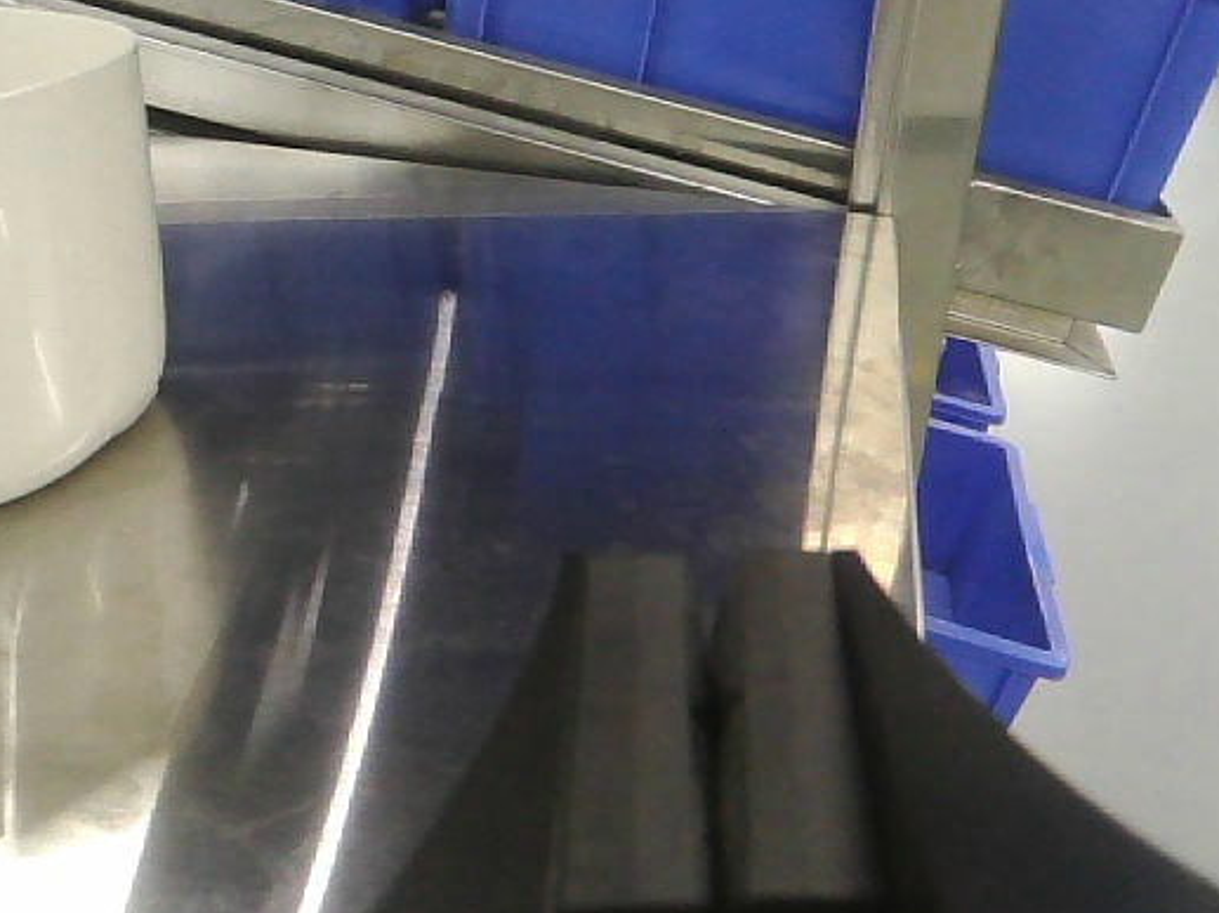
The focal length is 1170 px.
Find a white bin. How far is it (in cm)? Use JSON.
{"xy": [36, 251], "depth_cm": 31.1}
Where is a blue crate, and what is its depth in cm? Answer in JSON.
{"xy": [979, 546], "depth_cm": 124.1}
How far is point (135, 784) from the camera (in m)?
0.254
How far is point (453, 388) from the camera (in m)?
0.425
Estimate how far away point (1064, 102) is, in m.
0.651
